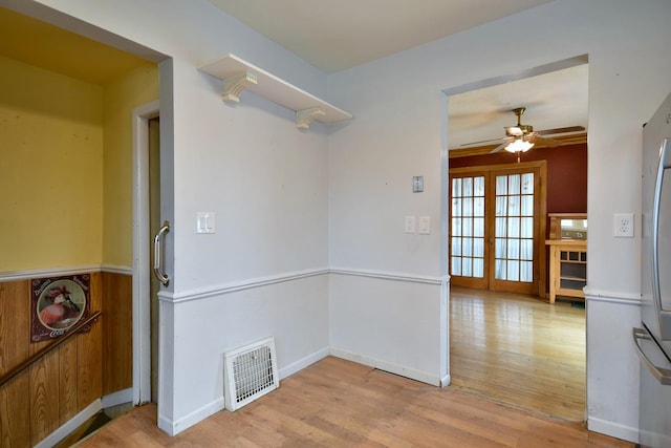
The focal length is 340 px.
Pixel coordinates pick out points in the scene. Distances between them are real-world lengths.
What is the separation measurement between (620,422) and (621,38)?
2083 mm

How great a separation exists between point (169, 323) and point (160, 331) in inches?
3.7

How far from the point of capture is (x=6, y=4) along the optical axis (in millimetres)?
1396

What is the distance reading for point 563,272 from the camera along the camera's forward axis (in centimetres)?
502

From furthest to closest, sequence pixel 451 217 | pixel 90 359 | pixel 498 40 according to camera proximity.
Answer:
pixel 451 217 > pixel 90 359 > pixel 498 40

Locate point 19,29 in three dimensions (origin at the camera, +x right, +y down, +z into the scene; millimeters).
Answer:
(-1899, -1165, 2029)

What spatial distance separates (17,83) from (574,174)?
6607 mm

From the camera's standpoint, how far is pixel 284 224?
2588mm

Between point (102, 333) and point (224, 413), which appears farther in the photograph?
point (102, 333)

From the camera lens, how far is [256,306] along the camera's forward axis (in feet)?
7.78

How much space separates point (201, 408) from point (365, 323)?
1.34 meters

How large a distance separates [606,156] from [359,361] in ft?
7.27

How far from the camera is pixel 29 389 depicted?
7.91ft

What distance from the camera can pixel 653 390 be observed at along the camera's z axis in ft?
4.79

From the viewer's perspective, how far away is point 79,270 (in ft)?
8.86

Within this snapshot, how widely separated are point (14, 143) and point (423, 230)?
302cm

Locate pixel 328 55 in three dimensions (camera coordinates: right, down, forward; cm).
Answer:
(-5, -133, 266)

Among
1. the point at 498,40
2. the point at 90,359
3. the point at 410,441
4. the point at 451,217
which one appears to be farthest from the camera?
the point at 451,217

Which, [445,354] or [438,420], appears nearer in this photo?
[438,420]

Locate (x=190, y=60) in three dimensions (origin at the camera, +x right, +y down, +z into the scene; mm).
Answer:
(-839, -945, 1952)

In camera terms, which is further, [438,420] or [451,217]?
[451,217]

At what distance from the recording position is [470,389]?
2.41 meters

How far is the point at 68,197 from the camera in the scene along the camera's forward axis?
8.80ft
